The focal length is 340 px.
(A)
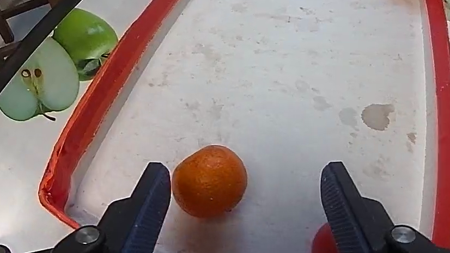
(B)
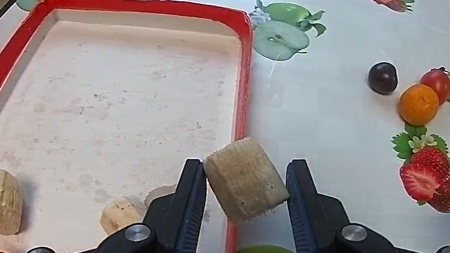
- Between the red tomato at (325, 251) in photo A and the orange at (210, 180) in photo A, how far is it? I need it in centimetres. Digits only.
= 6.2
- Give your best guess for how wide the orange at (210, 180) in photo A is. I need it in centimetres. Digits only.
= 3.6
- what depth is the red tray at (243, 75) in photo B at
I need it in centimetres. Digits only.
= 25.2
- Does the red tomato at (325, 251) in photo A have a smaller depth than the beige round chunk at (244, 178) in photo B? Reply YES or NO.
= NO
